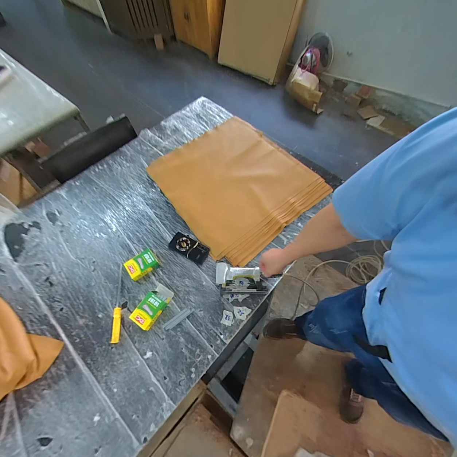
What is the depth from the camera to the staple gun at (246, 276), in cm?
83.1
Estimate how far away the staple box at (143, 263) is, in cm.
86.4
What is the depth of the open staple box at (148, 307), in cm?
79.5
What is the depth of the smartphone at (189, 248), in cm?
90.5
